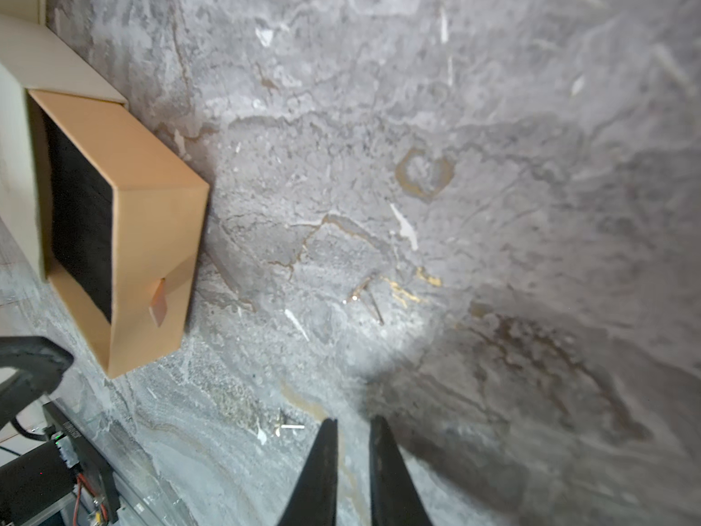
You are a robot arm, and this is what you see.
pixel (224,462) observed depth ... 7 inches
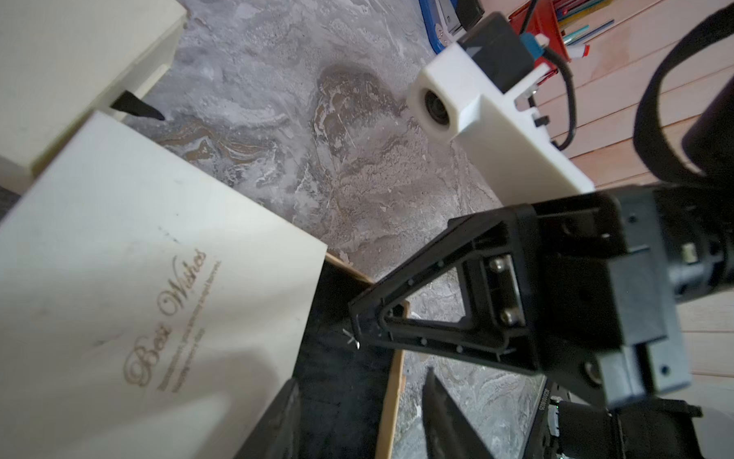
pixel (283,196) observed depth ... 6 inches
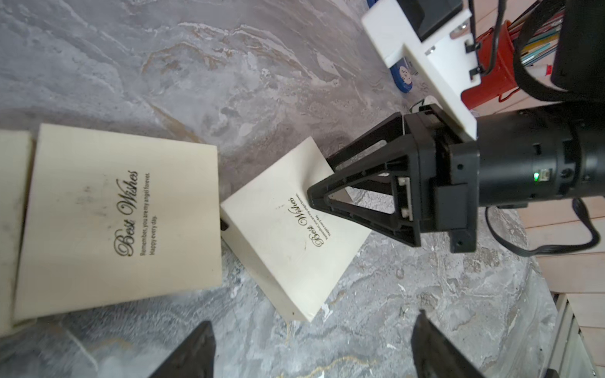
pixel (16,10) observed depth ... 6 inches
